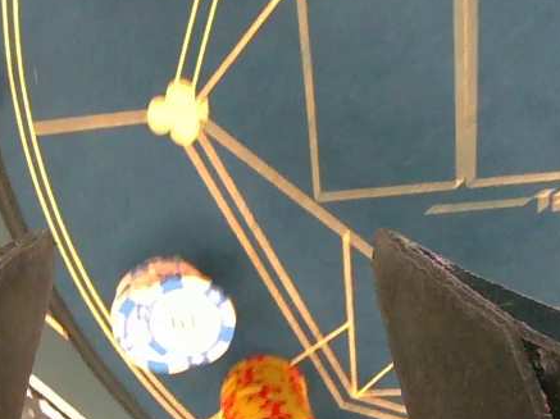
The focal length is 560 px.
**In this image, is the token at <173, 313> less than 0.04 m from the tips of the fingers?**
No.

